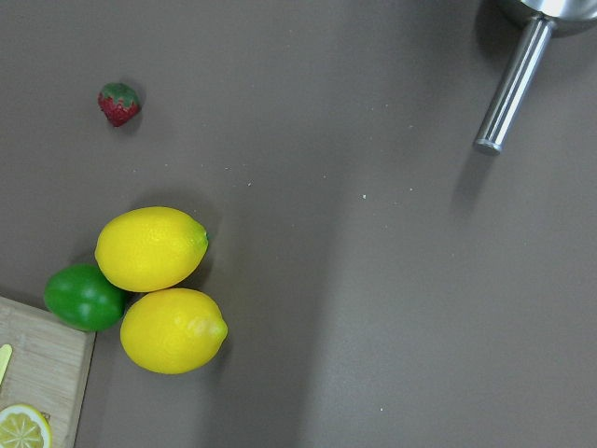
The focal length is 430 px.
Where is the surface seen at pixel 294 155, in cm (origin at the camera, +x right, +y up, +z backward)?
(-0.4, 5.6, -36.0)

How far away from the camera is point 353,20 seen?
34.9 centimetres

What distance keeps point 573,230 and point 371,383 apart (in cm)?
19.7

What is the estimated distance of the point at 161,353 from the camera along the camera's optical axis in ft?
1.049

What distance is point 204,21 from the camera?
1.212 feet

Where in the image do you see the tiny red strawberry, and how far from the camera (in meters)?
[118,104], 0.356 meters

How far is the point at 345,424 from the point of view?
1.181 ft

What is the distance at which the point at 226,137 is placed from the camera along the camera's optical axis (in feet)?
1.212

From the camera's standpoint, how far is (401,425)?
1.155ft

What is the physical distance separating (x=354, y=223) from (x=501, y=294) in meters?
0.127

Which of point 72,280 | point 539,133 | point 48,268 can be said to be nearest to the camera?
point 539,133

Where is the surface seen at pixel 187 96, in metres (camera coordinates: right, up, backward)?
(-0.097, 0.109, -0.374)

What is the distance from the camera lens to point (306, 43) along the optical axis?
1.166 ft

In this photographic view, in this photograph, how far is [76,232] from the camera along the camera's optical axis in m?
0.396

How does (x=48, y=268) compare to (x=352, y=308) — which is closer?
(x=352, y=308)

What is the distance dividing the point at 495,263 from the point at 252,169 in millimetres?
210

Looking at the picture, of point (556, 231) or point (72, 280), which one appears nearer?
point (556, 231)

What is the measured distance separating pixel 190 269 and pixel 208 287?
3.9 centimetres
